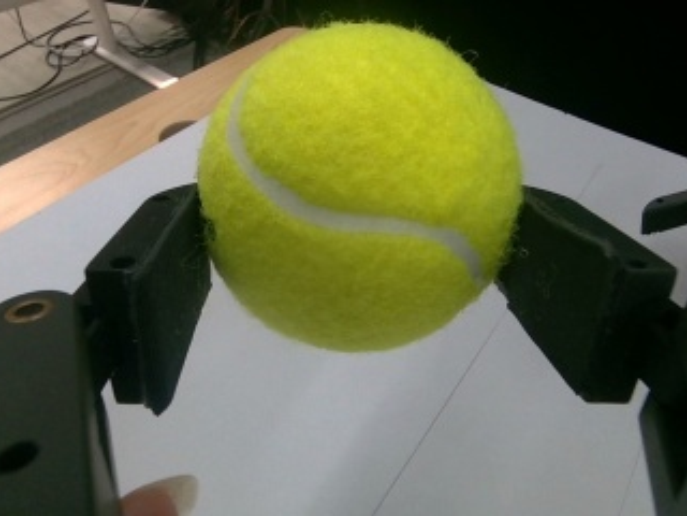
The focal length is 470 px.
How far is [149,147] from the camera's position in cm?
41.5

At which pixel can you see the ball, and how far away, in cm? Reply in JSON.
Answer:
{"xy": [361, 183], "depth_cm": 6.5}

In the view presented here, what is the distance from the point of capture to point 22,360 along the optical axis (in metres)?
0.060

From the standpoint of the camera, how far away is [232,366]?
258 millimetres

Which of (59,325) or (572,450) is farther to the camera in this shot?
(572,450)

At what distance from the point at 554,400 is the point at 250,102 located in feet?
0.835

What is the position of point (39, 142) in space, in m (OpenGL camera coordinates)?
(-0.962, 0.364, -1.424)

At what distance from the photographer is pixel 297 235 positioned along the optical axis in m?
0.069

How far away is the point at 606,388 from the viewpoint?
81mm

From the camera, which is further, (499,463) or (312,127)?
(499,463)

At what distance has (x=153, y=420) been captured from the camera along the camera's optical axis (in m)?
0.234

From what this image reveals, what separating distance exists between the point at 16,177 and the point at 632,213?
19.75 inches

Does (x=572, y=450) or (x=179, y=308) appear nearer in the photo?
(x=179, y=308)

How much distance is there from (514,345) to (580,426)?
5.4cm

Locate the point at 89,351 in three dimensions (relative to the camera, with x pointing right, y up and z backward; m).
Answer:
(-0.037, -0.014, -0.066)

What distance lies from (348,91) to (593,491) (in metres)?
0.249

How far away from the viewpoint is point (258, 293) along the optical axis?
7.8 cm

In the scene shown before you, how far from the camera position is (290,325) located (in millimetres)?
82
